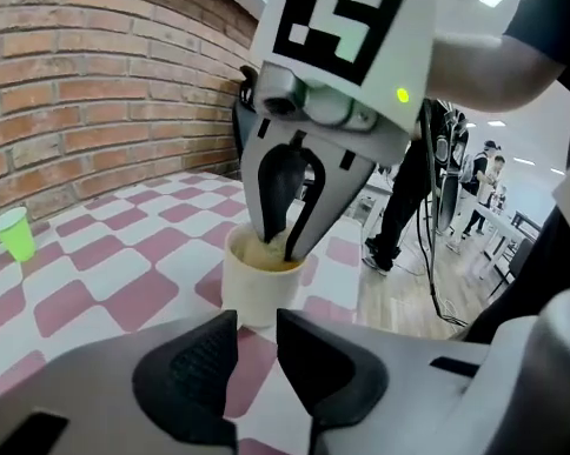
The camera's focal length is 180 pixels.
### Depth estimate for the cup at (260,294), please.
15.0 centimetres

### Depth estimate for pixel (243,116), please.
55.5 centimetres

### Depth estimate for pixel (146,309), please.
15.9 centimetres

### Depth estimate for pixel (225,66), please.
54.4 centimetres

### Depth estimate for pixel (180,112), please.
46.6 centimetres

### Depth estimate for pixel (234,71), please.
60.0 centimetres

### Is pixel (104,203) or is pixel (219,296) the farther one from the camera?
pixel (104,203)

### What's the spatial distance between pixel (243,116) and the cup at (260,294)?
61.9 centimetres

